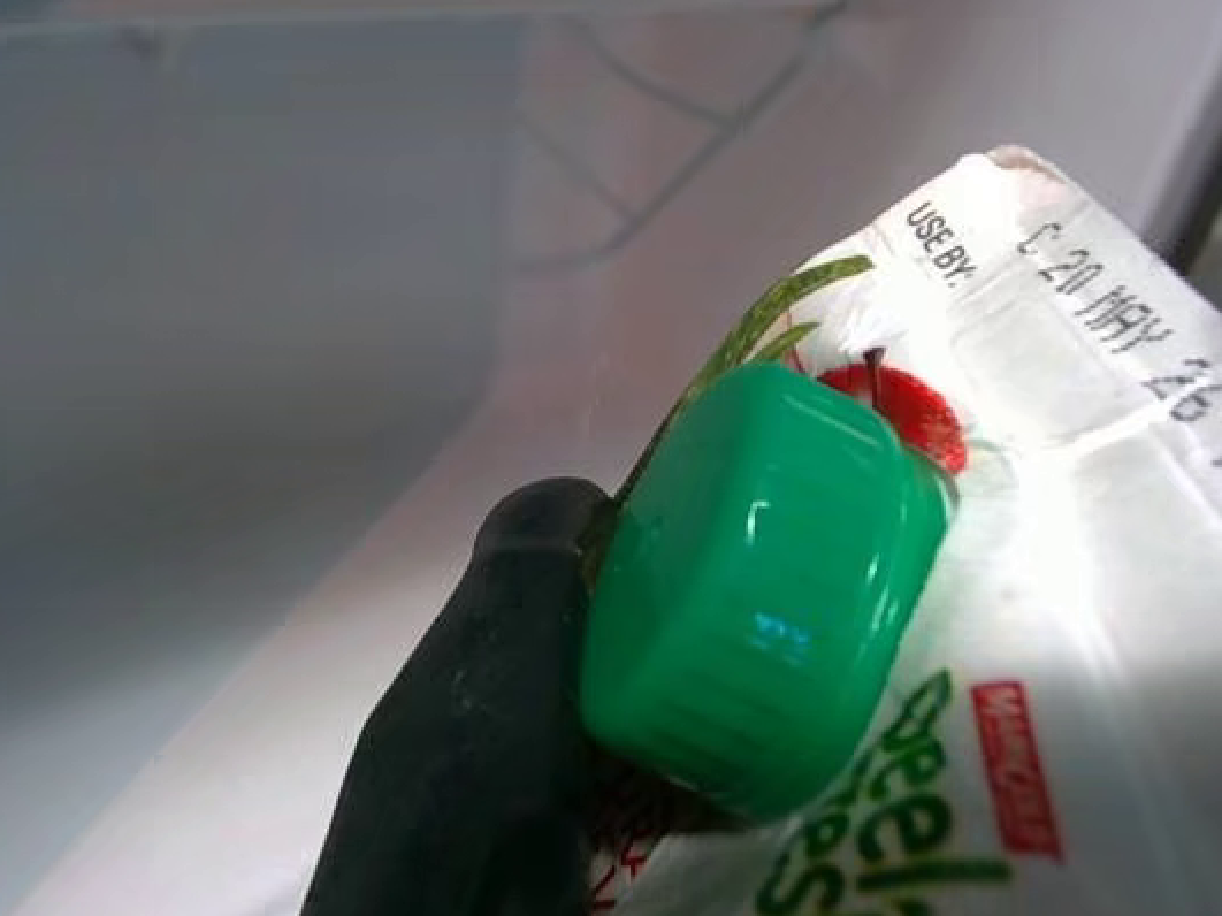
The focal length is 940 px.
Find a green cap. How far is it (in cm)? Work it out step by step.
Pixel: (742, 663)
Opposite edges: (679, 782), (835, 391)
Span in the image = √((835 - 679)² + (782 - 391)²) = 421 px
Physical span ≈ 2.9 cm
Distance = focal length × physical span / span in the image = 940 × 2.9 / 421 = 6.5 cm
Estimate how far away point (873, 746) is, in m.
0.065
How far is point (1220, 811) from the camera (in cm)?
6.6
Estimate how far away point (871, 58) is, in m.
0.268
